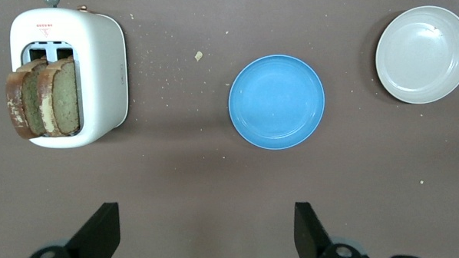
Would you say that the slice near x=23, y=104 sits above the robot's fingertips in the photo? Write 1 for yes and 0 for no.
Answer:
1.
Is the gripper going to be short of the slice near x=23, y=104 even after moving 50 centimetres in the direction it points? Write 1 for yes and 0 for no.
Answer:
0
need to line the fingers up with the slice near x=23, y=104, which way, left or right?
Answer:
The slice near x=23, y=104? left.
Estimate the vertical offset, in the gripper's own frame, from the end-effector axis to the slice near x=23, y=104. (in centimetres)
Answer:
Move 3.0 centimetres up.
